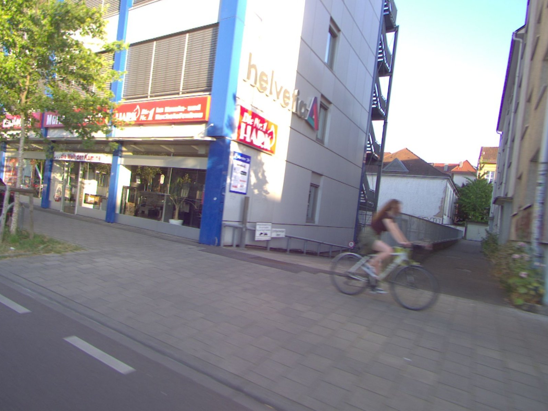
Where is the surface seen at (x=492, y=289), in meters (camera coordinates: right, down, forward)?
(5.16, 1.91, 8.08)

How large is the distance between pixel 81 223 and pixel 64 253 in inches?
222

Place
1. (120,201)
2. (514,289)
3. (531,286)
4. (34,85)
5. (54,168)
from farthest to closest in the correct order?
1. (54,168)
2. (120,201)
3. (34,85)
4. (514,289)
5. (531,286)

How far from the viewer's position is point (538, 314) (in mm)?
5994

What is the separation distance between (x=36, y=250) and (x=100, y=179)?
10.5 m

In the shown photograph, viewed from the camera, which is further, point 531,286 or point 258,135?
point 258,135

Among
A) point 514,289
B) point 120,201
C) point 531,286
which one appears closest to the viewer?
point 531,286

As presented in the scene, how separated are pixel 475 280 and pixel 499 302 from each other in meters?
2.76

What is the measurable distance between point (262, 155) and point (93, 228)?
604 centimetres

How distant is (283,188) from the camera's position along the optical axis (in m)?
12.9

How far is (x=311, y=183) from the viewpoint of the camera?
15.3 metres

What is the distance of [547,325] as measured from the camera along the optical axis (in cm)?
541

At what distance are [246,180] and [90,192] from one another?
981 centimetres

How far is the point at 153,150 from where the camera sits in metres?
13.7

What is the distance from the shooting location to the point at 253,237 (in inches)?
453

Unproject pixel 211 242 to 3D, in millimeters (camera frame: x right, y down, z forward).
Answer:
(-1844, 1037, 9809)

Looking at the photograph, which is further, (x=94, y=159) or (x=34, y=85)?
(x=94, y=159)

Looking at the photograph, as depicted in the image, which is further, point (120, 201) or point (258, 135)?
point (120, 201)

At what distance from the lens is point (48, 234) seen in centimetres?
893

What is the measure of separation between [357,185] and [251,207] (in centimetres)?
1095

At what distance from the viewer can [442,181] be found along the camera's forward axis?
49519 millimetres

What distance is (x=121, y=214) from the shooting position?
41.2ft

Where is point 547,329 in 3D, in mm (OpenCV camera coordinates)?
(4190, 1835, 5247)
